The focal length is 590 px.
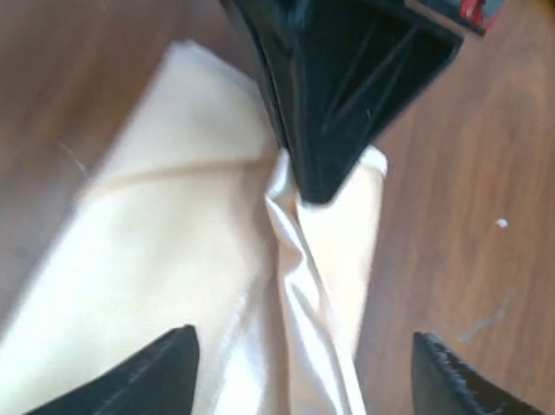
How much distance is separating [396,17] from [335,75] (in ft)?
0.09

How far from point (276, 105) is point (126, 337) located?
10.0 cm

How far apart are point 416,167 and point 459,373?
0.610 ft

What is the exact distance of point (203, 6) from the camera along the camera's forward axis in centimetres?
26.4

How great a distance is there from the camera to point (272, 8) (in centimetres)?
15.3

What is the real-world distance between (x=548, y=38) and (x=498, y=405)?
31.1 cm

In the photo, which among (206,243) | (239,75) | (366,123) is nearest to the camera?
(366,123)

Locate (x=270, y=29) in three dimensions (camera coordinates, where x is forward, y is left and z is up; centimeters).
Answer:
(16.6, 0.1, 4.9)

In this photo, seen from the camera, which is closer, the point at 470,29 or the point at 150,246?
the point at 470,29

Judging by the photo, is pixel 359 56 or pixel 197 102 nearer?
pixel 359 56

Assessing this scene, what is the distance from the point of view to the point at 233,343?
0.23 meters

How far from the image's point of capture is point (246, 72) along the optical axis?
26.3 centimetres

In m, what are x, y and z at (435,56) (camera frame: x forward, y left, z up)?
(0.195, -0.053, 0.051)

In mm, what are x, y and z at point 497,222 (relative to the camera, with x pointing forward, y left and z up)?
(293, -113, -8)

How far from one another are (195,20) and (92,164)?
7.9 cm

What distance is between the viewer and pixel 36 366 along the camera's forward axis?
0.20 metres

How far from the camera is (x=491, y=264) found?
0.28 meters

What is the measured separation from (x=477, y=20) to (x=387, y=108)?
4.5cm

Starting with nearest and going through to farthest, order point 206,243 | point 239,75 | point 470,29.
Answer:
1. point 470,29
2. point 206,243
3. point 239,75

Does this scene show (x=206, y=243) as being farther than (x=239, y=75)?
No

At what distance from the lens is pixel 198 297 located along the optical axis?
22.8cm

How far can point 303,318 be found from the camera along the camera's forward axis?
21.8cm

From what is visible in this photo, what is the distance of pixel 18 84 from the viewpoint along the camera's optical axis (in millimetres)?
229
